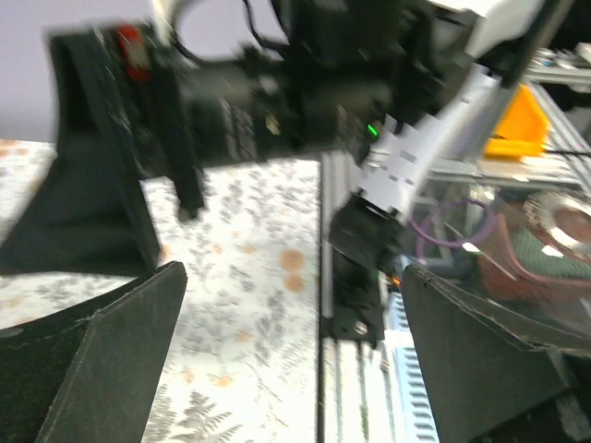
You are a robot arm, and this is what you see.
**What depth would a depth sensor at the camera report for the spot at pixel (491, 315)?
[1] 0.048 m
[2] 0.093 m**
[2] 0.093 m

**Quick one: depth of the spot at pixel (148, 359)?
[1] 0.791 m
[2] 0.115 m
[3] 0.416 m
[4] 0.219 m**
[2] 0.115 m

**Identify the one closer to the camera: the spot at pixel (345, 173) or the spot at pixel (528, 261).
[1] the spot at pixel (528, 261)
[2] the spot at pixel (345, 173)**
[1] the spot at pixel (528, 261)

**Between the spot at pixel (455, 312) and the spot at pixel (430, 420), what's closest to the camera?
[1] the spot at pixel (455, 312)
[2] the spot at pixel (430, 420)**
[1] the spot at pixel (455, 312)

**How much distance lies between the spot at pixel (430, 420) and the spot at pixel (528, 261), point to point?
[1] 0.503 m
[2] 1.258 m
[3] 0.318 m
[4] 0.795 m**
[3] 0.318 m

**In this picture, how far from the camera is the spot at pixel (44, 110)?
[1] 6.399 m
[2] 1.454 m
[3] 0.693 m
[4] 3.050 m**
[3] 0.693 m

